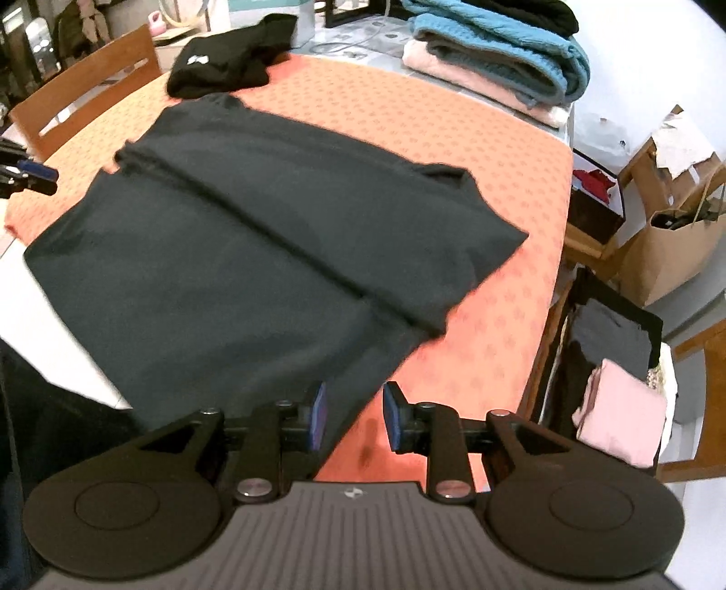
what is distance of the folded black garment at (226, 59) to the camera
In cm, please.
Roughly 43.7 centimetres from the viewpoint.
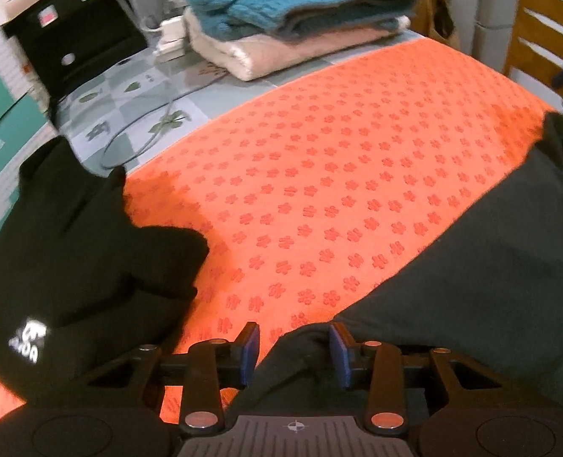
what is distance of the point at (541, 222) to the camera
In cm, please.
Roughly 19.5 centimetres from the viewpoint.
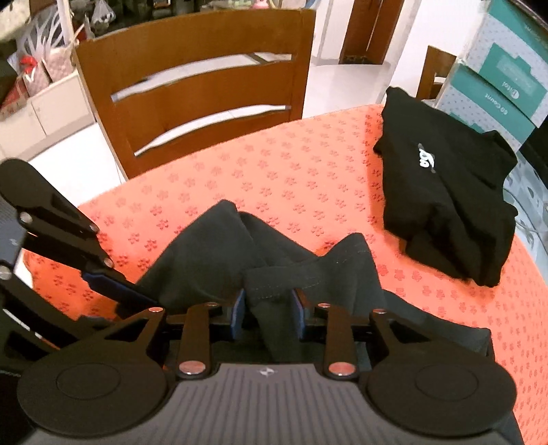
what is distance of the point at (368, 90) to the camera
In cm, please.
Roughly 210.2 centimetres from the viewpoint.
